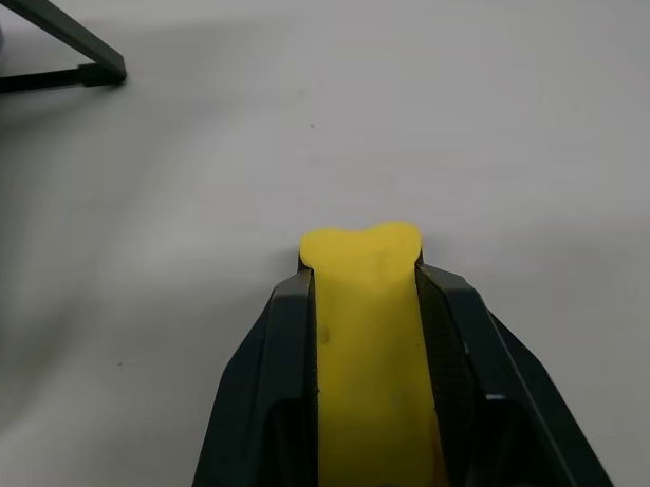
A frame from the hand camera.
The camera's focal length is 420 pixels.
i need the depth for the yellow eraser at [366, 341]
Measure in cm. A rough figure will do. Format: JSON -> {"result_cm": 9}
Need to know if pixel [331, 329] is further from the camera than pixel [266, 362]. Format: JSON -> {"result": true}
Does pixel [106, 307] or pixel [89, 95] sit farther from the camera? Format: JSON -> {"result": "pixel [89, 95]"}
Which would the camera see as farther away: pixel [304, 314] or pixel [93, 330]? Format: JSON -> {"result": "pixel [93, 330]"}
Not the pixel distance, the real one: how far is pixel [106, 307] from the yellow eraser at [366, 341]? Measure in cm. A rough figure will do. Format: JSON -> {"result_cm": 7}
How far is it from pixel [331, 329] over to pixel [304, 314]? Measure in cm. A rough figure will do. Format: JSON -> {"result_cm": 2}
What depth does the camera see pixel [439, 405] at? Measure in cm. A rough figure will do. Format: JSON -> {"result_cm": 8}
